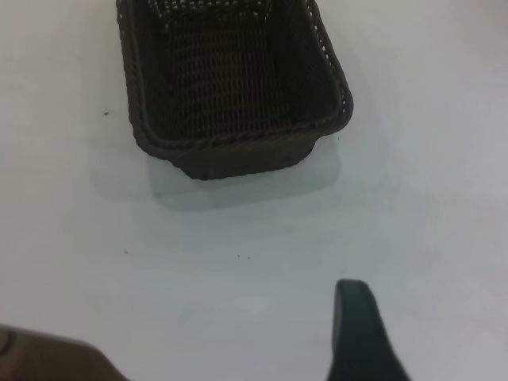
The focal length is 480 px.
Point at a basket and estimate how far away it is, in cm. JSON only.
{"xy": [236, 85], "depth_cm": 56.9}
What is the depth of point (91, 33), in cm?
61.4
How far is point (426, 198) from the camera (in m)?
0.51
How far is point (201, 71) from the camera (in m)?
0.58
